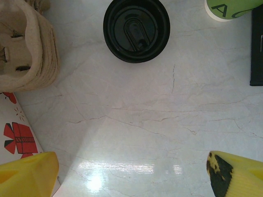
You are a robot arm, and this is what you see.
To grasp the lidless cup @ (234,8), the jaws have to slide right.
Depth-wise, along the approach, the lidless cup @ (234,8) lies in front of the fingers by 16.4cm.
